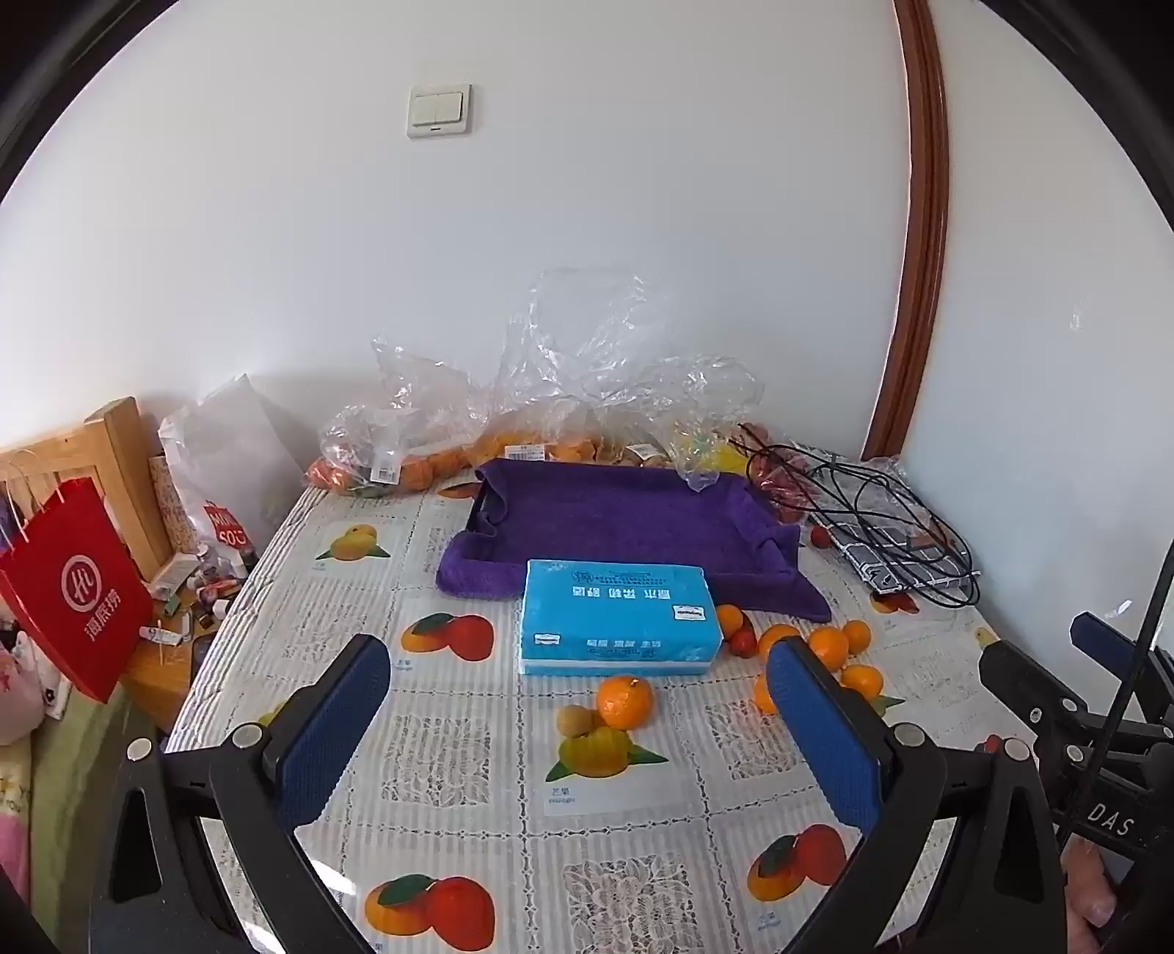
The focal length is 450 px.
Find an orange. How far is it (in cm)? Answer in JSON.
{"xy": [625, 697], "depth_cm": 29.9}
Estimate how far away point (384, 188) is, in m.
0.467
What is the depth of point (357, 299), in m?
0.554
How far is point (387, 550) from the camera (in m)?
0.464
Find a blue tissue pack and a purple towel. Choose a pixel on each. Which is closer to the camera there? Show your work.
Blue tissue pack: pixel (588, 617), depth ≈ 33.1 cm
Purple towel: pixel (532, 511), depth ≈ 53.8 cm
Comparison: 33.1 < 53.8
Closer to the camera: blue tissue pack
